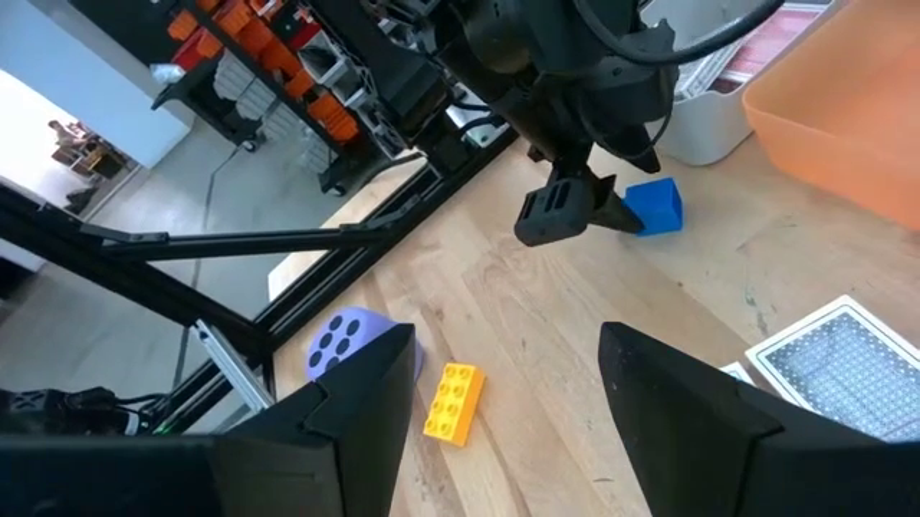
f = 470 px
**Question:** Reply with right or left: which side of the yellow brick near [452, 411] is the blue brick near [653, 198] on in the image?
**Answer:** right

**Question:** Would a 2 centimetres gap between the fingers be too small for the yellow brick near [452, 411]? Write 1 for yes and 0 for no.
**Answer:** 1

**Question:** Image question: is the blue brick near [653, 198] up or down from the yellow brick near [452, 411]?
**Answer:** up

